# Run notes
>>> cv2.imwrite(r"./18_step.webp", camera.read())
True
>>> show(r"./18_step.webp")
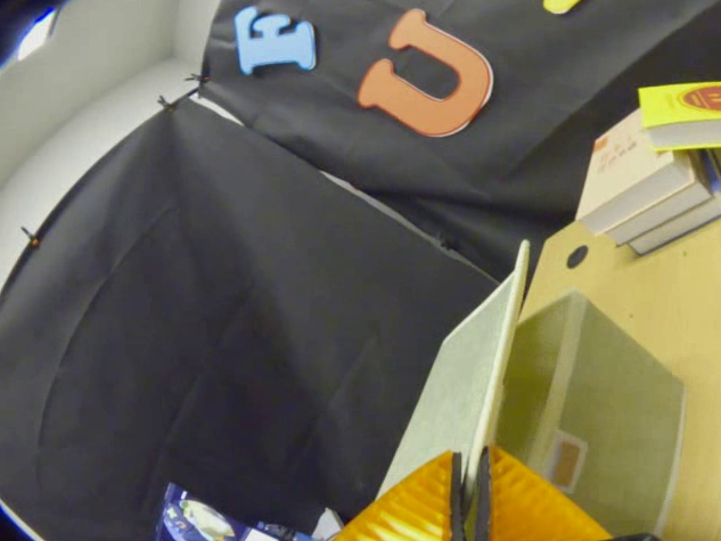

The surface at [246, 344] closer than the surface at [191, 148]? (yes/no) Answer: Yes.
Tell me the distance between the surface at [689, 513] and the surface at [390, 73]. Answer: 40.0in.
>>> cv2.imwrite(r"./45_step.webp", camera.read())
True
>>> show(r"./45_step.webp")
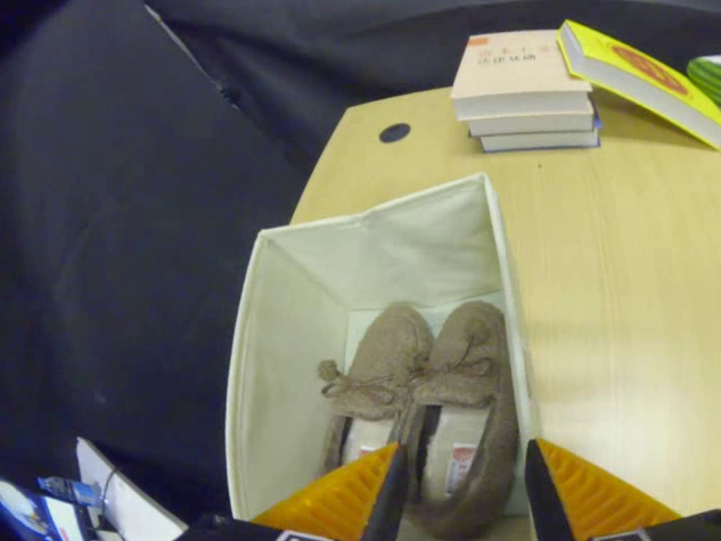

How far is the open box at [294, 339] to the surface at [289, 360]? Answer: 0.8in.
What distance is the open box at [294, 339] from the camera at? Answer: 12.3in.
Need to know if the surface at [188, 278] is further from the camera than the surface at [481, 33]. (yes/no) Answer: Yes.
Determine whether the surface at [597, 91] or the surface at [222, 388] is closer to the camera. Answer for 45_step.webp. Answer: The surface at [597, 91].
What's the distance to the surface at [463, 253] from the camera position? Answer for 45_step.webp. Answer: 11.4in.
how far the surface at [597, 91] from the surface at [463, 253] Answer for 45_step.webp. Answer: 18.5in.
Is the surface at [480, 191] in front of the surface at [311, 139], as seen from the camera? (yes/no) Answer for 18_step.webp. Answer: Yes.
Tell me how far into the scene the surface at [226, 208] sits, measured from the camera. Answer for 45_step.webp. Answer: 34.4in.
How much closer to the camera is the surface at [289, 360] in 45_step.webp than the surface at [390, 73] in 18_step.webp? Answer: 19.1in.
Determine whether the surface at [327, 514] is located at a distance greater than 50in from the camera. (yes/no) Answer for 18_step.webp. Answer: No.
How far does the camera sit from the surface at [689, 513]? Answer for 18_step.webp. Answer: 5.3in.
